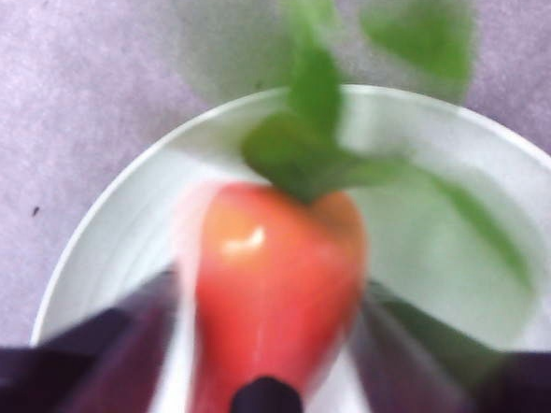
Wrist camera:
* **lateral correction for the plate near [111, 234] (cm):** 7 to the left
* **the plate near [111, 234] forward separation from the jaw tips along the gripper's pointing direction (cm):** 5
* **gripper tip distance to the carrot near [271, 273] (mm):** 30
